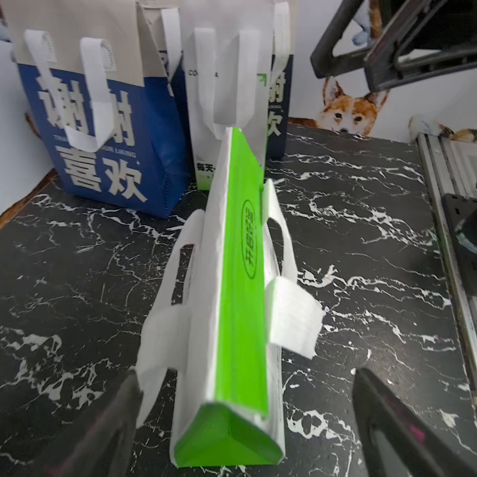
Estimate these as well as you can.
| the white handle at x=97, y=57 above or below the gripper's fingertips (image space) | above |
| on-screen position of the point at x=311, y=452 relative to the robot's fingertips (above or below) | below |
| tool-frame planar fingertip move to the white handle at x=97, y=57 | 0.170 m left, then 0.118 m up |
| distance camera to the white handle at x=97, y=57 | 0.298 m |
